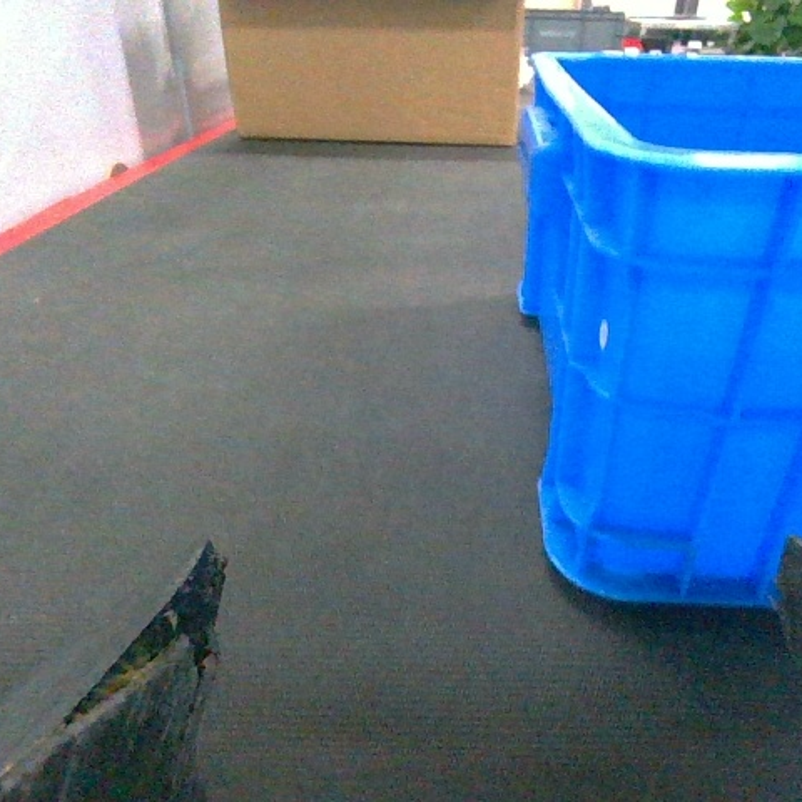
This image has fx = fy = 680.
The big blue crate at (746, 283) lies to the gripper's right.
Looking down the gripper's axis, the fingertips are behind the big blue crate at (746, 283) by 10.7 centimeters.
